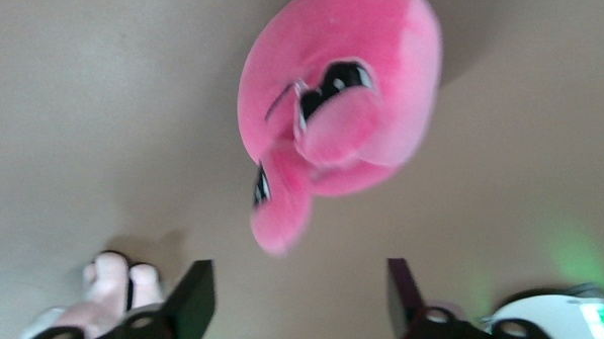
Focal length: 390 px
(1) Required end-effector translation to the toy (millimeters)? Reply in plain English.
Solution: 21 mm to the right, 66 mm up and 54 mm forward, gripper frame.
